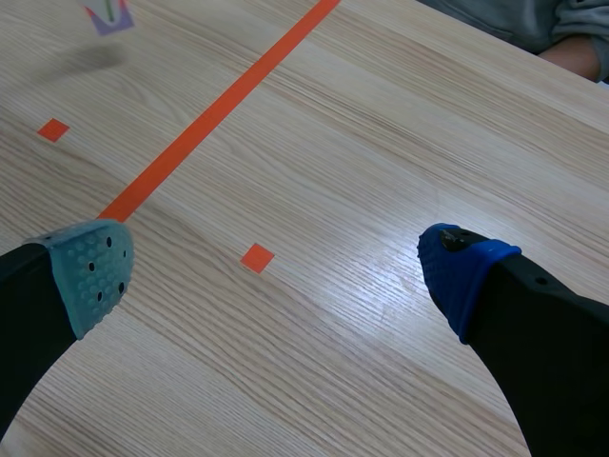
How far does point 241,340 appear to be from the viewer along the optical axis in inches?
10.73

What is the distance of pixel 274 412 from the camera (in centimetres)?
25.5

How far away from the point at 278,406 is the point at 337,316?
0.252ft

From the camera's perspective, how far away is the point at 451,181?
0.359 m

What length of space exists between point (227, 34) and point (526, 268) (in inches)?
16.50

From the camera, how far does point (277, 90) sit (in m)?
0.382

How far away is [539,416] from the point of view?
74 millimetres

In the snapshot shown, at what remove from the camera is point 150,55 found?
0.381m

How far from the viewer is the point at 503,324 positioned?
0.083m

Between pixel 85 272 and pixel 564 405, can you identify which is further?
pixel 85 272

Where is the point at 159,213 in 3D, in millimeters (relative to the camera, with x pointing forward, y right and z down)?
(307, -125, -11)

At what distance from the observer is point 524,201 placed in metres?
0.359

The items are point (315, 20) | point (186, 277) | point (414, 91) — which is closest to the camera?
point (186, 277)

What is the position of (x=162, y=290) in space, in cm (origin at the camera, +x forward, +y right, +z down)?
(28.0, -11.2, 4.9)

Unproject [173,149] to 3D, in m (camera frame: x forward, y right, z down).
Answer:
(0.335, -0.124, -0.069)

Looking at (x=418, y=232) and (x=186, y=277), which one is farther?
(x=418, y=232)

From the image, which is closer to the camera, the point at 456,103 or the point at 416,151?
the point at 416,151

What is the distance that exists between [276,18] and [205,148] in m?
0.200

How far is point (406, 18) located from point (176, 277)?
1.352 feet

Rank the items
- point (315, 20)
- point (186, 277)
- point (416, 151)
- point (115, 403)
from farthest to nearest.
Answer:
point (315, 20) → point (416, 151) → point (186, 277) → point (115, 403)

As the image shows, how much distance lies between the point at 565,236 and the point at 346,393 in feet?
0.837

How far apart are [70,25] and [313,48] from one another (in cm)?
25.8

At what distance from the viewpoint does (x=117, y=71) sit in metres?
0.366
